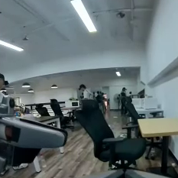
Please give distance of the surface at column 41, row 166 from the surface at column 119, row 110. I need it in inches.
131.8 in
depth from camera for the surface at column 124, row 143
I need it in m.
1.142 m
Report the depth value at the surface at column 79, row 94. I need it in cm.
492.5 cm
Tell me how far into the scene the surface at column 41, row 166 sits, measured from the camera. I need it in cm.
168.7 cm
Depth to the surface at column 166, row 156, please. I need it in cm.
94.6 cm
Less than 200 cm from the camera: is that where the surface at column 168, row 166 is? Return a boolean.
True
